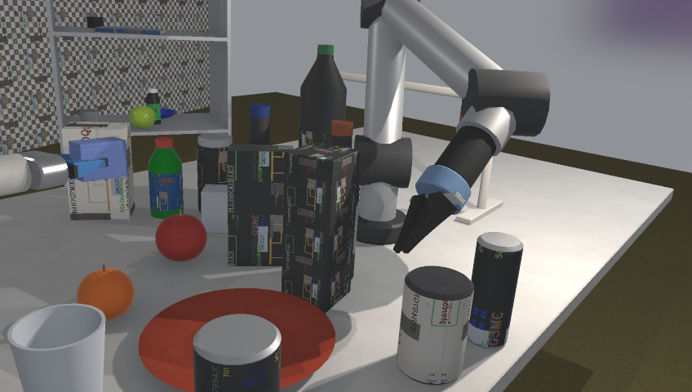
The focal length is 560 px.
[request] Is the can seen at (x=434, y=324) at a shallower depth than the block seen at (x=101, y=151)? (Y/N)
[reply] Y.
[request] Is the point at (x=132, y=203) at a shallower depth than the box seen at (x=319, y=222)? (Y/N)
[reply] N.
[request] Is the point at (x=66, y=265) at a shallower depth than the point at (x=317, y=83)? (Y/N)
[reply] Y.
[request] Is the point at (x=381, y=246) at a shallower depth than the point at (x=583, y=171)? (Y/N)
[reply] Y.
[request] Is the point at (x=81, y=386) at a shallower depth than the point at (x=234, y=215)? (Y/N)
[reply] Y.
